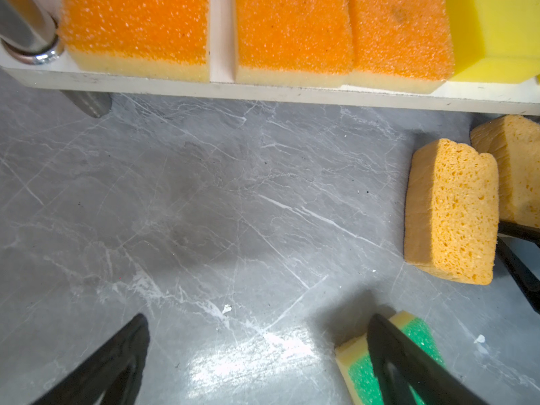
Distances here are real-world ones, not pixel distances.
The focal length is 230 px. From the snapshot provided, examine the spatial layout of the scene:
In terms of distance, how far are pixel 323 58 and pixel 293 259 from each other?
14.3 cm

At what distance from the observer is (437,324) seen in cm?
22.5

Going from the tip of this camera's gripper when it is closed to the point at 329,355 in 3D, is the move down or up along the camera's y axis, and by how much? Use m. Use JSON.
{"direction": "down", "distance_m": 0.073}

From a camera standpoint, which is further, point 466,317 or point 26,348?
point 466,317

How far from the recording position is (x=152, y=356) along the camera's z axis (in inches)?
6.61

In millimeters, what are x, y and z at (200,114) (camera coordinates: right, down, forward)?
(-62, -72, 196)

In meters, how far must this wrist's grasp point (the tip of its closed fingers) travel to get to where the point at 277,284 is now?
0.10

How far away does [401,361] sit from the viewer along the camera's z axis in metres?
0.08

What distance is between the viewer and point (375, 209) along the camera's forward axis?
22.5 centimetres

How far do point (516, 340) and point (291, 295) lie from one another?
24.1 centimetres

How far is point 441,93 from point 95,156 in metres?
0.27

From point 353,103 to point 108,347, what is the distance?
0.618 feet

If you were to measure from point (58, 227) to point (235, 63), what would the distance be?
0.17 m

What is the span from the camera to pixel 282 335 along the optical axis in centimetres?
19.1

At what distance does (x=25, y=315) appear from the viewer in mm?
153

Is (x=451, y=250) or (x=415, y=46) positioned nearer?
(x=415, y=46)

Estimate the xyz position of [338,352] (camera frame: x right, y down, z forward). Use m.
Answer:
(0.054, 0.111, 0.185)

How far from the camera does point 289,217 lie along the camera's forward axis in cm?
20.4

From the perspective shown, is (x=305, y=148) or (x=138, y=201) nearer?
(x=138, y=201)

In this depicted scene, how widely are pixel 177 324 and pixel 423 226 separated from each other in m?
0.22

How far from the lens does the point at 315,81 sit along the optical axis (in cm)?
14.3

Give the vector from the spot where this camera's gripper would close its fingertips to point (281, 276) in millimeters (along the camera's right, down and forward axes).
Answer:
(15, 10, 102)

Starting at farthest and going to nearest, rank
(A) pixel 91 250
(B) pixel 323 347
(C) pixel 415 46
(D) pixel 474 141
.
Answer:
(D) pixel 474 141
(B) pixel 323 347
(A) pixel 91 250
(C) pixel 415 46

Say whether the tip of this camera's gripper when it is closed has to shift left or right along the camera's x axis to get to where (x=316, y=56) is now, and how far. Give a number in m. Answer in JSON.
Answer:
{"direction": "right", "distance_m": 0.032}

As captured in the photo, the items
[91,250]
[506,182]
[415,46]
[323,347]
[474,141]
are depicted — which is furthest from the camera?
[474,141]

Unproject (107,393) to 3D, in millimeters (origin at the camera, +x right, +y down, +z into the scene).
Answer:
(-52, 57, 71)

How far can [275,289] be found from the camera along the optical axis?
194mm
